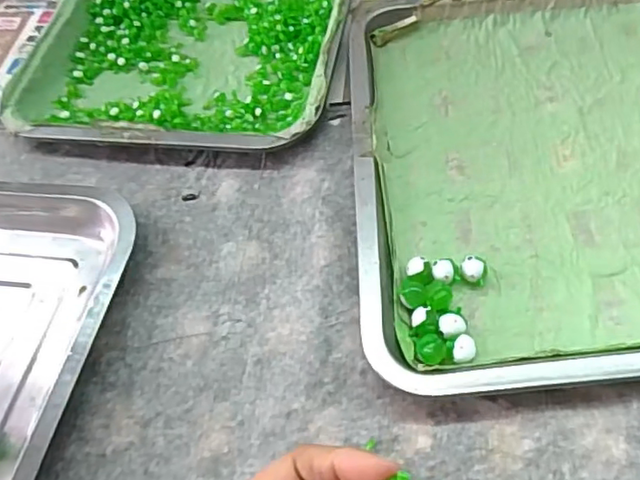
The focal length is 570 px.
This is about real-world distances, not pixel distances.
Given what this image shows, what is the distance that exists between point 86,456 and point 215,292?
0.105 metres

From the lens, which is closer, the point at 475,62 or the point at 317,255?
the point at 317,255

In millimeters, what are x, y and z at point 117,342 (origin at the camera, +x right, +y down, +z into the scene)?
(-116, 59, 357)

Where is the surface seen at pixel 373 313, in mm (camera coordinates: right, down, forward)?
(30, 40, 313)

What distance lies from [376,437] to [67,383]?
0.164 m

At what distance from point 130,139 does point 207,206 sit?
0.074 m

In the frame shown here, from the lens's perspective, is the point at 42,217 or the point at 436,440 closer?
the point at 436,440

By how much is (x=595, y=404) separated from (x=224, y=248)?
23.2 centimetres

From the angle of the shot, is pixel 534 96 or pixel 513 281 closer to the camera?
pixel 513 281

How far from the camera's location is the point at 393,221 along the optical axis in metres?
0.354

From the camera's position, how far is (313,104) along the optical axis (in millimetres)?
396

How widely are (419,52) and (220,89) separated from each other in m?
0.156

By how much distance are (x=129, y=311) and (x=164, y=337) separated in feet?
0.103

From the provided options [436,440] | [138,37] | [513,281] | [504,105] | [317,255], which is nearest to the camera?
[436,440]

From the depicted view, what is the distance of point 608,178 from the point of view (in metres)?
0.347

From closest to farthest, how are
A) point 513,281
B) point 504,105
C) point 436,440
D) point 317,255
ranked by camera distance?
1. point 436,440
2. point 513,281
3. point 317,255
4. point 504,105

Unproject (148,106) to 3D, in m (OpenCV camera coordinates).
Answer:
(-0.124, -0.099, 0.437)

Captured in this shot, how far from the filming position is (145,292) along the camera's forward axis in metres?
0.369

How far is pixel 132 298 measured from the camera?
1.209 feet

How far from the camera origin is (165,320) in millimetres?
356

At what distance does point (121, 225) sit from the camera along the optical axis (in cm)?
36.6

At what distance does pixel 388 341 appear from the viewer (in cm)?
30.5

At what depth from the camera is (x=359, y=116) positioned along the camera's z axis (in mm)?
382
